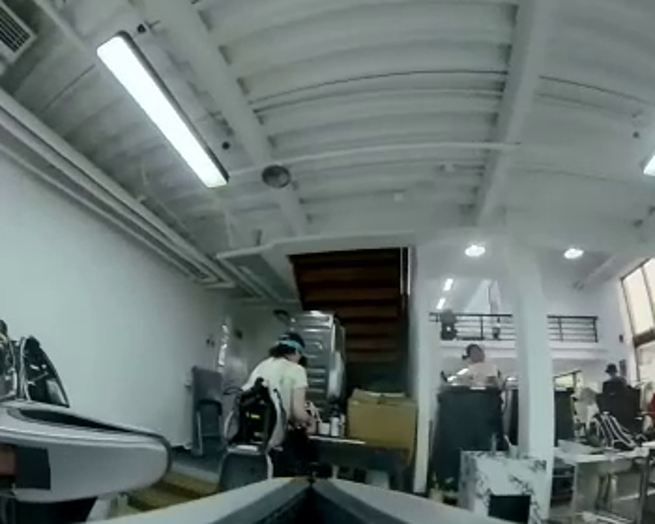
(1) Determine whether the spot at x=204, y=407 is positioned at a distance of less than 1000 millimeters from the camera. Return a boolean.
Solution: false
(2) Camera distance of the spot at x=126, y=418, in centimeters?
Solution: 205.8 centimeters
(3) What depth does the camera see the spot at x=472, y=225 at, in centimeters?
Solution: 242.9 centimeters
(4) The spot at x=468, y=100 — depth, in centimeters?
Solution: 165.1 centimeters
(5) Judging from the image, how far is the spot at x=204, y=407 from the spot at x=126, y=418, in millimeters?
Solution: 954 millimeters
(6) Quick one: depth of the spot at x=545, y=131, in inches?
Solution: 66.8 inches
